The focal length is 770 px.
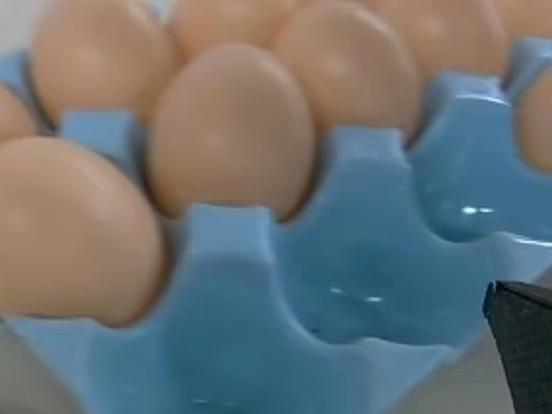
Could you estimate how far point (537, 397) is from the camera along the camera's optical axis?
94 mm

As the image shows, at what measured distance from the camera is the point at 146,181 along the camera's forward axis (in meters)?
0.175

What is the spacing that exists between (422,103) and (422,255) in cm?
4.7

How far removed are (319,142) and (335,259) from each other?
2.8 cm

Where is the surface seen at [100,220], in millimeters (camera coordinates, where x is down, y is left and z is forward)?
(3, 33, 142)

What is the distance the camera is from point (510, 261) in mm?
164

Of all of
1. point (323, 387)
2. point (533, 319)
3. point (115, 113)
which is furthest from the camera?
point (115, 113)

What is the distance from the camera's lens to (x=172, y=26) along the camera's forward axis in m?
0.210

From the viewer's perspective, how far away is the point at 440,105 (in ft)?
0.659

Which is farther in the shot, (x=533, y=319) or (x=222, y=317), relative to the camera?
(x=222, y=317)

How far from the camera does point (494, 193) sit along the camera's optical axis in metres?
0.200

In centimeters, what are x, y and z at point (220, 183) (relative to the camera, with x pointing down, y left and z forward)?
(-0.5, 1.2, 16.4)

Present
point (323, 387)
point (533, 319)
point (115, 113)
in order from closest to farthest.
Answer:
point (533, 319)
point (323, 387)
point (115, 113)

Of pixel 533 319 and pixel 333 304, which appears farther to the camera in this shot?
pixel 333 304

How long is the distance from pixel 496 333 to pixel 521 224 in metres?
0.096

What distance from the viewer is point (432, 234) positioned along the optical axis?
0.178m

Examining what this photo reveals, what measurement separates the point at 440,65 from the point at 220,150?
0.078 metres

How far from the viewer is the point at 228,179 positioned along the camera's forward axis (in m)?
0.164

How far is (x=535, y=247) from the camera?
165mm

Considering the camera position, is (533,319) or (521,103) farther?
(521,103)

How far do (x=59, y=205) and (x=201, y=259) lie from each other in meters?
0.029

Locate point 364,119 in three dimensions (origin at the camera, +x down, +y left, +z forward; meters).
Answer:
(-0.020, -0.020, 0.187)
